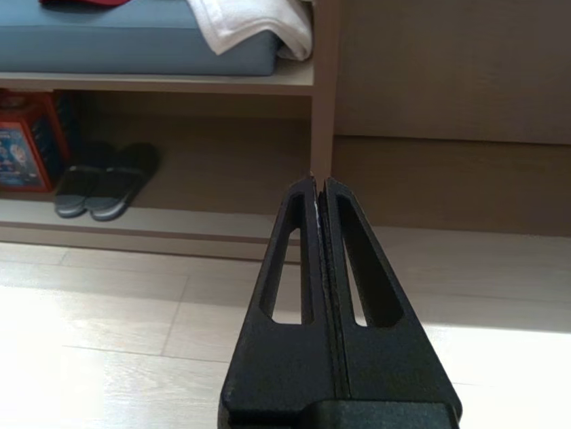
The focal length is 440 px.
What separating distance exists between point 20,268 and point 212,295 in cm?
46.0

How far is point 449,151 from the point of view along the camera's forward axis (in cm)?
128.7

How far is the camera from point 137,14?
721 millimetres

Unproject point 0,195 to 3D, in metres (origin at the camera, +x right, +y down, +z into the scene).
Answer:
(-0.700, -0.047, 1.066)

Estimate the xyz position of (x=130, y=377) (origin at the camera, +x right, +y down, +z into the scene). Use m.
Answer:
(-0.284, 0.298, 0.803)

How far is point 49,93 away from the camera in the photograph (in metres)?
1.053

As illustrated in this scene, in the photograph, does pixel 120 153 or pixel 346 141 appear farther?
pixel 346 141

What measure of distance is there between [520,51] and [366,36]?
39.7cm

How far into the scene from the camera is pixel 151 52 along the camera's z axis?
726mm

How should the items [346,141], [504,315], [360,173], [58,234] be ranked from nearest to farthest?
[504,315], [58,234], [360,173], [346,141]

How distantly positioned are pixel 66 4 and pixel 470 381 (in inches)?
38.02

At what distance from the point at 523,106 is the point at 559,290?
559mm

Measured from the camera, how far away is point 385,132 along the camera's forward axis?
1332 mm

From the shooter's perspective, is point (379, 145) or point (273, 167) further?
point (379, 145)

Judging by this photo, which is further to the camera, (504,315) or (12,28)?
(504,315)

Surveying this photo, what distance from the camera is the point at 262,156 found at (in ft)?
3.860

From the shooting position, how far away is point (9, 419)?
0.749 meters

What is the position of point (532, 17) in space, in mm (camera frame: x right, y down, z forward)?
(613, -489, 1087)

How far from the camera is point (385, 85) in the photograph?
1.242 m

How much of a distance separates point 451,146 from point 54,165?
3.570 feet

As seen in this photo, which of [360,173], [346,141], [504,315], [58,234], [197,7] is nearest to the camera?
[197,7]

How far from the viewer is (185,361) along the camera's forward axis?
827mm

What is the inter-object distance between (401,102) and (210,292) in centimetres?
76.6
